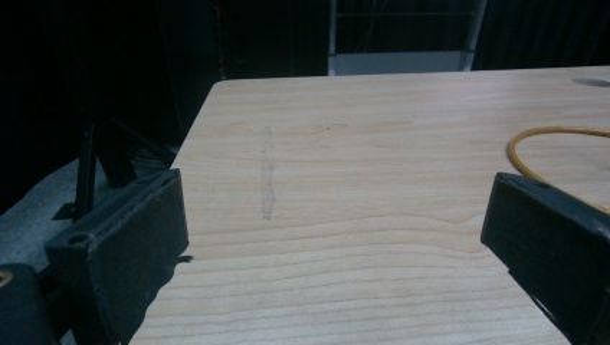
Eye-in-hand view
### Is the surface at (184, 272) less than 41 centimeters from the camera? Return a boolean.
true

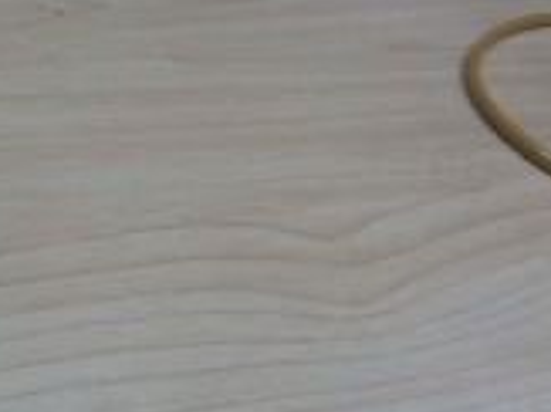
### Is the surface at (373, 363) less than 8 centimeters from the camera? Return a boolean.
false

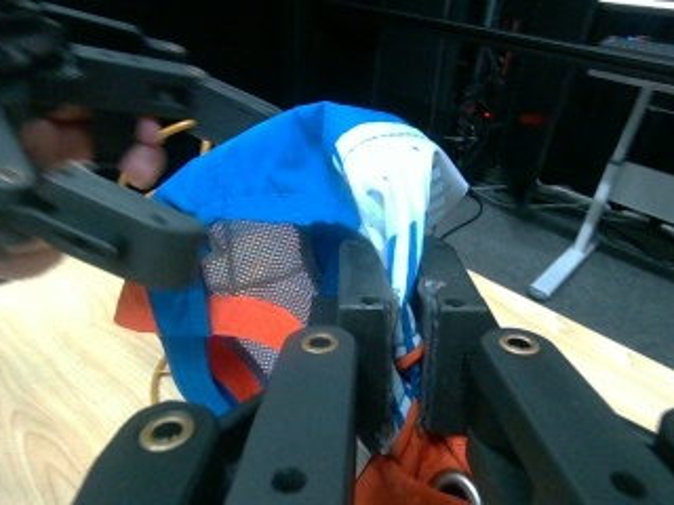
### Is the surface at (239, 43) less than 60 centimeters from the camera? Return a boolean.
false

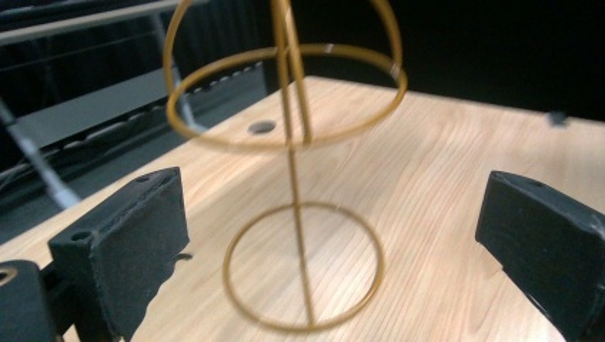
### Is the surface at (477, 217) less than 50 centimeters from the camera? Return a boolean.
true

